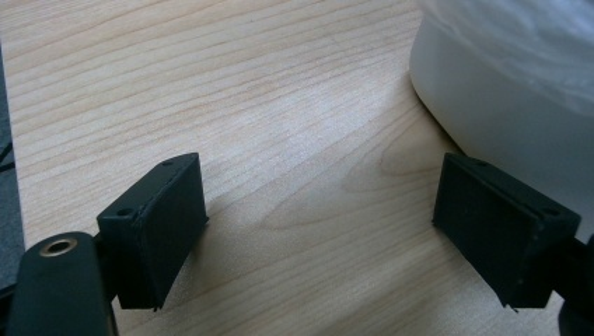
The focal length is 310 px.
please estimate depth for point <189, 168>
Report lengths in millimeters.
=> 80
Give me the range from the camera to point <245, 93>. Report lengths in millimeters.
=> 127
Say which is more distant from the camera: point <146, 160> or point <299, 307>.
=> point <146, 160>
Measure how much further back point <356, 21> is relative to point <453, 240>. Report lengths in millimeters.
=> 59
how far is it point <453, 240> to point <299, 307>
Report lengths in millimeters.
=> 49
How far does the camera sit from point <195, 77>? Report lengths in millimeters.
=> 130
